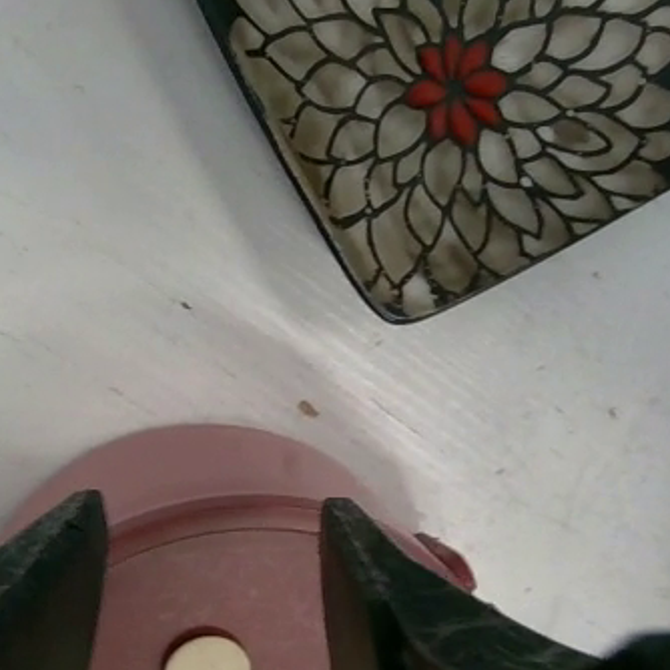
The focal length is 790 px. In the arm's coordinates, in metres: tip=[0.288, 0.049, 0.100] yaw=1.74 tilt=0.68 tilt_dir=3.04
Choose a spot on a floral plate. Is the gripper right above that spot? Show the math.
Floral plate: at (468, 101)
Where the gripper would land: (158, 413)
Offset right in the image ≈ 0.086 m
Offset up in the image ≈ 0.088 m
Image right, in the arm's axes = (cos(yaw), sin(yaw)) = (cos(1.74), sin(1.74)) = (-0.168, 0.986)
Image up, in the arm's axes = (-sin(yaw), cos(yaw)) = (-0.986, -0.168)
Move = offset right * image right + offset up * image up = 0.086 * (-0.168, 0.986) + 0.088 * (-0.986, -0.168) = (-0.101, 0.070) m
Goal = tip + move = (0.288, 0.049) + (-0.101, 0.070) = (0.187, 0.119) m
Distance to move = sqrt((-0.101)^2 + 0.070^2) = 0.123 m
Lined up (within 0.02 m)? 0.123 >= 0.02, so no
